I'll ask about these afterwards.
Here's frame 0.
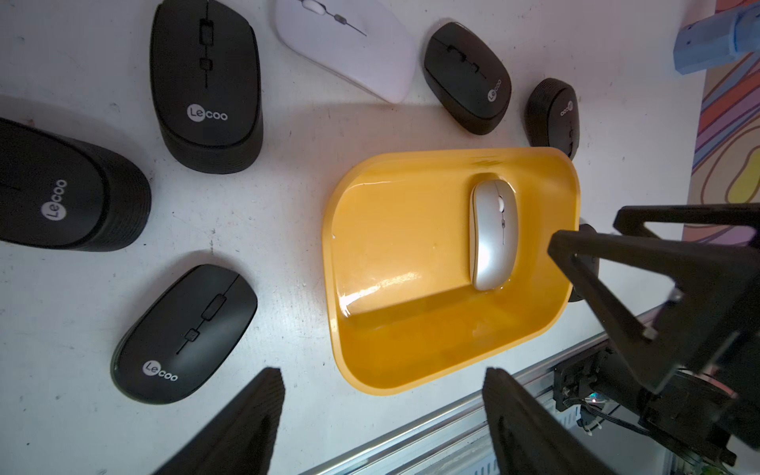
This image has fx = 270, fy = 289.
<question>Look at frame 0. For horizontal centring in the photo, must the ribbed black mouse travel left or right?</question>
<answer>right</answer>
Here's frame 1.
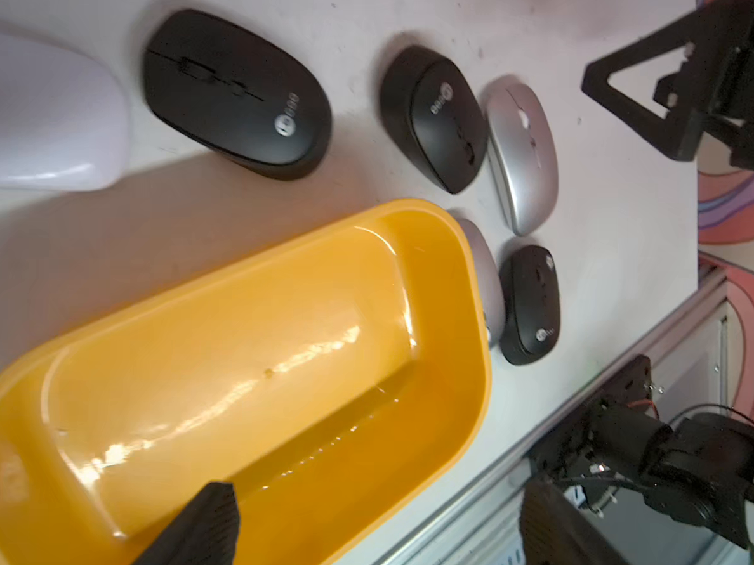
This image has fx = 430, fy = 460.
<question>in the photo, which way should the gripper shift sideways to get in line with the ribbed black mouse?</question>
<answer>right</answer>
